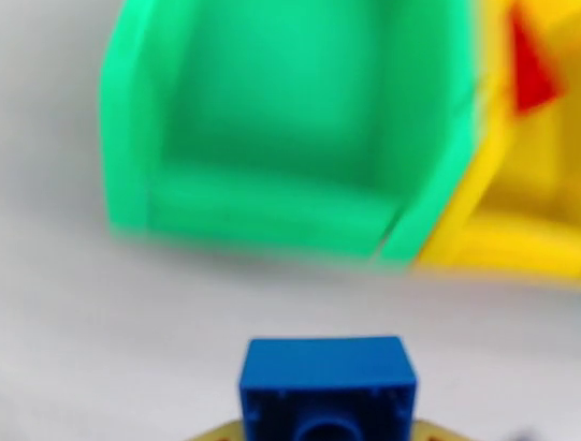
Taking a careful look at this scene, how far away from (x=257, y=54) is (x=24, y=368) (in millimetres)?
186

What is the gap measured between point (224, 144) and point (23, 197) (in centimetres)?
10.0

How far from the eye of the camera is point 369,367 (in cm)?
7.3

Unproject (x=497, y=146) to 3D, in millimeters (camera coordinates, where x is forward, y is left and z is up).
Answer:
(138, -69, 25)

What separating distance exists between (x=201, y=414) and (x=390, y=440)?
0.135 metres

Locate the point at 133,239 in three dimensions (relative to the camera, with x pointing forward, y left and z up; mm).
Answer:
(188, 69, -8)

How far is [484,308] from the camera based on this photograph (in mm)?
219

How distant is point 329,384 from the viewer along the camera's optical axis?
0.069m

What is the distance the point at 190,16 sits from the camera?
192mm

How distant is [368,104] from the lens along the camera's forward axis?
0.212 meters

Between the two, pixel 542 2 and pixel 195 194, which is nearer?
pixel 195 194

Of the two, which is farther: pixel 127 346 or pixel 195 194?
pixel 127 346

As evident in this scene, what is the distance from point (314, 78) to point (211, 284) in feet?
0.352

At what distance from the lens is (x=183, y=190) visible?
0.499 ft

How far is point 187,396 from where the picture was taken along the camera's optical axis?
0.186m

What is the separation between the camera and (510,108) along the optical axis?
21.7 cm

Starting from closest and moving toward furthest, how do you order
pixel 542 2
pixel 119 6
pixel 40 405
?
1. pixel 40 405
2. pixel 119 6
3. pixel 542 2

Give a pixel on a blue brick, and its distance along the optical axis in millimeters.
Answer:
[327,395], 74 millimeters
